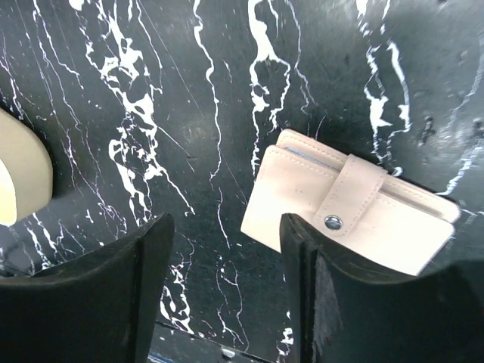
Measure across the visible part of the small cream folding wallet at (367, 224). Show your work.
True size ≈ 10.6 cm
Opposite edges: (256, 179), (436, 252)
Size in pixels = √((436 − 256)² + (252 − 179)²) = 194 px
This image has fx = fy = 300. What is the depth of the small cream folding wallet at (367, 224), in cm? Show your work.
Depth = focal length × true size ÷ size in pixels = 300 × 10.6 ÷ 194 = 16.4 cm
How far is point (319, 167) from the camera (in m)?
0.16
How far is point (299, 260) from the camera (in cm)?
10.4
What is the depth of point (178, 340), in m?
0.34
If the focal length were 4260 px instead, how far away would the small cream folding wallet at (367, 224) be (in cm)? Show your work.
Depth = focal length × true size ÷ size in pixels = 4260 × 10.6 ÷ 194 = 232.8 cm
